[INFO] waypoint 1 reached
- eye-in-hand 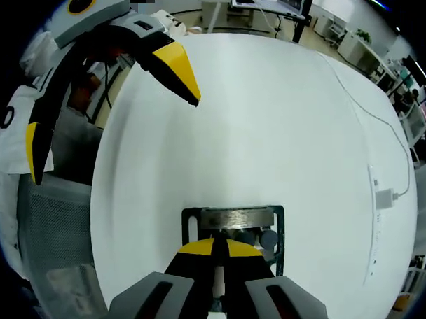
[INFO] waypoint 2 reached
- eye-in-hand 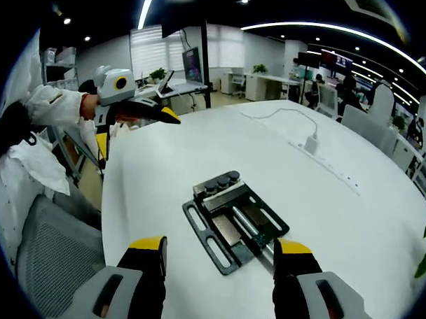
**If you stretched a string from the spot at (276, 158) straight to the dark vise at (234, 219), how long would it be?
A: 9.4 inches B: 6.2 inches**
A: 9.4 inches

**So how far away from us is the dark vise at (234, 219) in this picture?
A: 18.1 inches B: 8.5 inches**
B: 8.5 inches

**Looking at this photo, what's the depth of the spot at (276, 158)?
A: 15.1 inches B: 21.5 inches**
A: 15.1 inches

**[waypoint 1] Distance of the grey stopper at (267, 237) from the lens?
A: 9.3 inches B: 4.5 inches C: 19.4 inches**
B: 4.5 inches

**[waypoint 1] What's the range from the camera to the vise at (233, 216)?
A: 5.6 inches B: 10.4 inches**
A: 5.6 inches

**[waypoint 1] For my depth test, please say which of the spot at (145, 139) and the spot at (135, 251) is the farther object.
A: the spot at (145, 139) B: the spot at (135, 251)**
A: the spot at (145, 139)

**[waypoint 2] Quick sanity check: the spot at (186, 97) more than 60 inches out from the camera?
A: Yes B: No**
A: Yes

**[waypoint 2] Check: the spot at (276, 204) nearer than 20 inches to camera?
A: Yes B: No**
A: Yes

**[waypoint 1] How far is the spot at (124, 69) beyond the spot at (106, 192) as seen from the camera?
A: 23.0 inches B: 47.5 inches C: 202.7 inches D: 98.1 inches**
B: 47.5 inches

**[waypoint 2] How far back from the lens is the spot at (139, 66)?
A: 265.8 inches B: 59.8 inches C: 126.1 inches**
C: 126.1 inches

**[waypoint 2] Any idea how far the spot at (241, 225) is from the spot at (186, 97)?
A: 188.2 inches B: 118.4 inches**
B: 118.4 inches

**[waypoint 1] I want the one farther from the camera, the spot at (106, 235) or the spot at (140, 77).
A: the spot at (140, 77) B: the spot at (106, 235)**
A: the spot at (140, 77)

